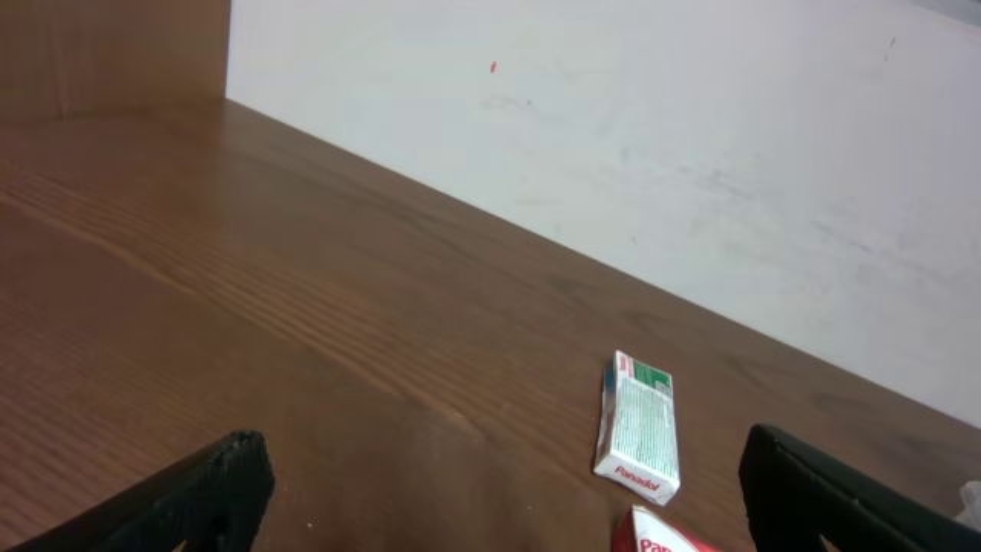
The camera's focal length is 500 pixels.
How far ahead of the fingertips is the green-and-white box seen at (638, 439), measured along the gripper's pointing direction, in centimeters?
17.6 centimeters

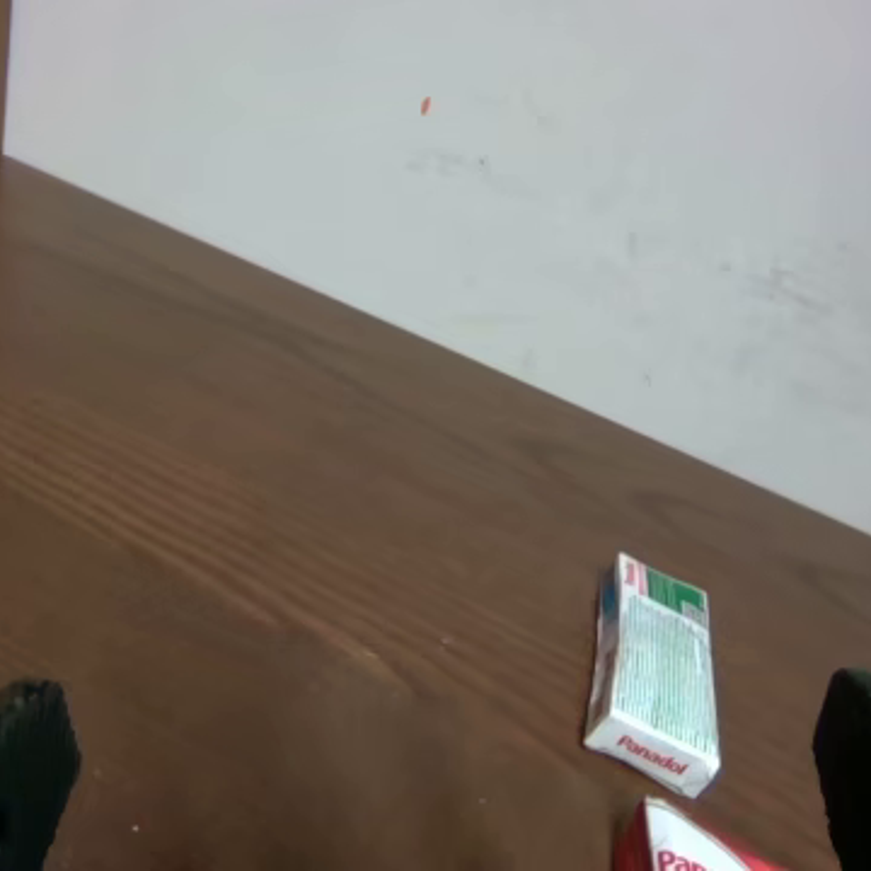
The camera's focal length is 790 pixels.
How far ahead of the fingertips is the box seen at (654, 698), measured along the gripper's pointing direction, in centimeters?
17.3 centimeters

